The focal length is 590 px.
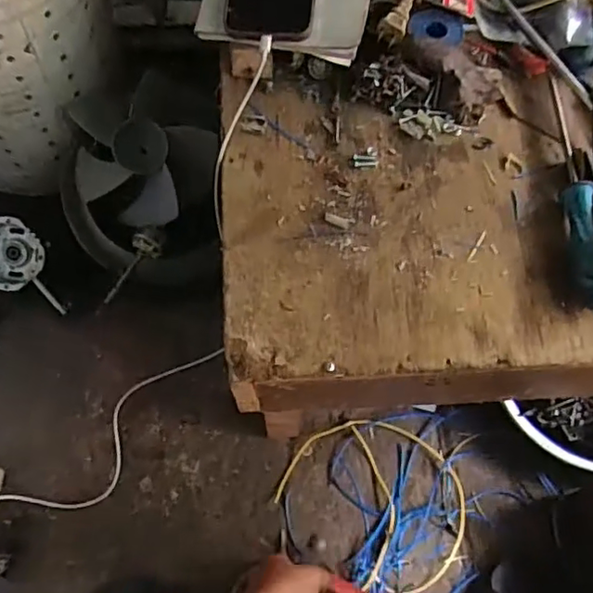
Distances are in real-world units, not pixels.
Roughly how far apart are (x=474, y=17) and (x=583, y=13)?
0.343 ft

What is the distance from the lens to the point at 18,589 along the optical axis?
65.1 cm

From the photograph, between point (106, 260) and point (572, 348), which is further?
point (106, 260)

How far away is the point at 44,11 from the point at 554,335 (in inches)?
23.01

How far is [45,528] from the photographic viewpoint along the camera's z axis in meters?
0.688

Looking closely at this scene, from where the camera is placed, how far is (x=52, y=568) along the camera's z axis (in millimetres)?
663

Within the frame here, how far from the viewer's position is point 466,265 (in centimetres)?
48.8

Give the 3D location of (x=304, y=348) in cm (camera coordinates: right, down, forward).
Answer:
(0.6, 4.0, 45.3)

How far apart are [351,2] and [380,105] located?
93 mm

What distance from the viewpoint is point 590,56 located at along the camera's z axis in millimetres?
546

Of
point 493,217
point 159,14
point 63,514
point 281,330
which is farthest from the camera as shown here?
point 159,14

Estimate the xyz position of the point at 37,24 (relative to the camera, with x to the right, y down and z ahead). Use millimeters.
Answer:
(-270, -284, 612)

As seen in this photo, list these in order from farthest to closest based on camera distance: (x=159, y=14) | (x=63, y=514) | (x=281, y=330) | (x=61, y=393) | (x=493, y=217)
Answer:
1. (x=159, y=14)
2. (x=61, y=393)
3. (x=63, y=514)
4. (x=493, y=217)
5. (x=281, y=330)

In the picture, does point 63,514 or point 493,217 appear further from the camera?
point 63,514

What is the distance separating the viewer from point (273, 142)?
0.531m

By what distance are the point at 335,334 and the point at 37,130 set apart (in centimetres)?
50.1

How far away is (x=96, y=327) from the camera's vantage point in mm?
788

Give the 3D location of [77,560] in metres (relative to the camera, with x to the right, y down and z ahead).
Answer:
(-0.251, 0.304, 0.671)

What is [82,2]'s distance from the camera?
2.136ft

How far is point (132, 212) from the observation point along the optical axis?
2.409 ft

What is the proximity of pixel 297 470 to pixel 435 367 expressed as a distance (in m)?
0.346
